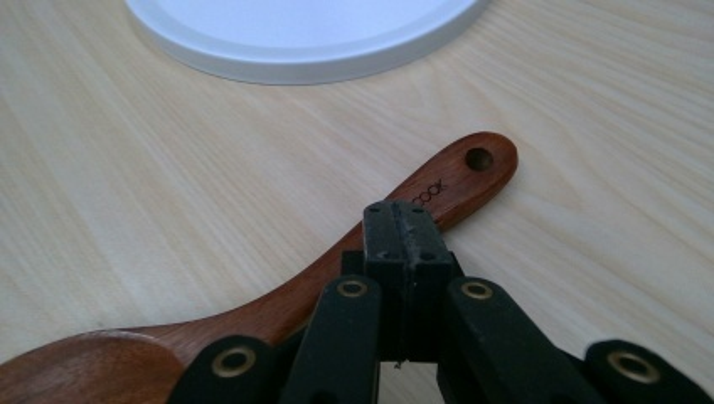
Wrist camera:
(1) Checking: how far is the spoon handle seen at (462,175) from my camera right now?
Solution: ~4.3 inches
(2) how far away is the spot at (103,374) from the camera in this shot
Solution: ~3.4 inches
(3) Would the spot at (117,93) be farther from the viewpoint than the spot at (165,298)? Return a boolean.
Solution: true
